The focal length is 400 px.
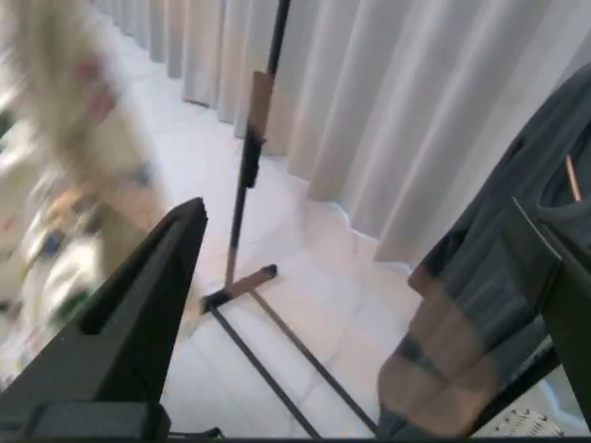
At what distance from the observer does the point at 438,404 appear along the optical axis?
584 mm

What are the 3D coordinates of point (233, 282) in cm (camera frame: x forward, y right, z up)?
(132.1, -20.1, -19.8)

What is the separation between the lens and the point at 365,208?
1.602 m

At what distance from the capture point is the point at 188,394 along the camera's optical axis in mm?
1066

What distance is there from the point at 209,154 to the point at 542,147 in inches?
59.96

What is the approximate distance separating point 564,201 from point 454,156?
33.06 inches

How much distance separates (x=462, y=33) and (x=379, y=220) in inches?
29.24

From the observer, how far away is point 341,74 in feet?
4.706

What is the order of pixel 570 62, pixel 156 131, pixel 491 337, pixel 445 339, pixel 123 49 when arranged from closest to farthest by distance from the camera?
pixel 491 337, pixel 445 339, pixel 570 62, pixel 156 131, pixel 123 49

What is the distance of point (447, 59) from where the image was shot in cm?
115.4

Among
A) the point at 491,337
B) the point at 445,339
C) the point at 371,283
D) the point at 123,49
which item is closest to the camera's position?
the point at 491,337

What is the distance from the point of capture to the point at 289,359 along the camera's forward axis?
1.189m

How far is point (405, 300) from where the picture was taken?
4.719ft

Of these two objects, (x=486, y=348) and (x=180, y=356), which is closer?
(x=486, y=348)

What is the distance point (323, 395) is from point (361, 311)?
34.2 centimetres

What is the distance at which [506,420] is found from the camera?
0.768 metres

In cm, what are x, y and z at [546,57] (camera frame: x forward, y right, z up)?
(96.2, 63.8, 41.9)

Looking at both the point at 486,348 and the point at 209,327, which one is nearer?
the point at 486,348

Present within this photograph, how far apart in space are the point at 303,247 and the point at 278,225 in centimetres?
14.6

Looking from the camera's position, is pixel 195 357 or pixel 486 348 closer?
pixel 486 348

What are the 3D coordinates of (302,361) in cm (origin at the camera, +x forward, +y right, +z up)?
(119.2, 2.2, -41.7)

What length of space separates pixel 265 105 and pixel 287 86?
0.888 m

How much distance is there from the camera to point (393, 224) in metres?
1.469
